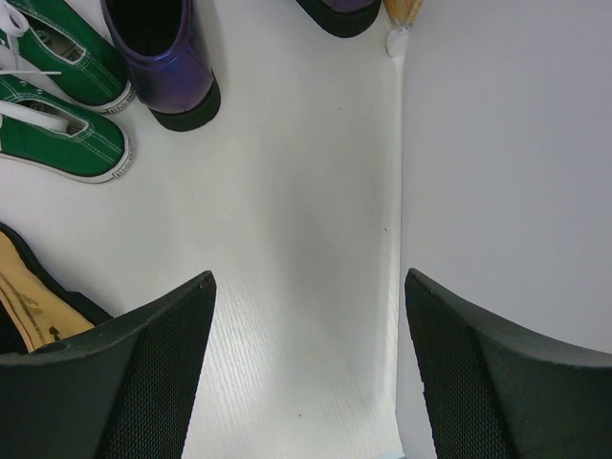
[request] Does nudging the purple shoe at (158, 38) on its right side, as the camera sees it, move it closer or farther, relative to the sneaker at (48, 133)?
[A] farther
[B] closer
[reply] B
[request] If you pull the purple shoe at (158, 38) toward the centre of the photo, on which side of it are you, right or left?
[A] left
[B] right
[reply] B
